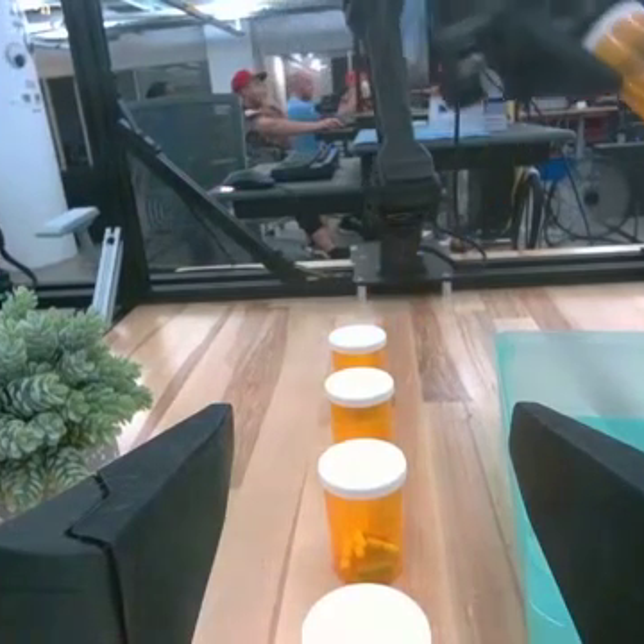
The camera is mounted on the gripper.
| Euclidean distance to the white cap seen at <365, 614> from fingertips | 14 cm |
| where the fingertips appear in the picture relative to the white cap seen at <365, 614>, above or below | above |
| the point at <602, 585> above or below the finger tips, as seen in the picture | below |
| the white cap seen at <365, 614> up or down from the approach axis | down |
